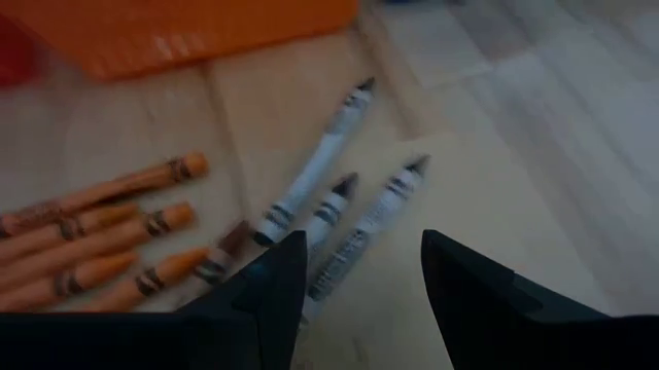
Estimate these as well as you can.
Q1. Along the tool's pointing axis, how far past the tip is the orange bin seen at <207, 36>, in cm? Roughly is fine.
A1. 6

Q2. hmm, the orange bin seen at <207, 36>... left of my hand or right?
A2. left

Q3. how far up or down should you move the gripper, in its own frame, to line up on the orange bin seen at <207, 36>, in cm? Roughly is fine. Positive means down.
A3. -7

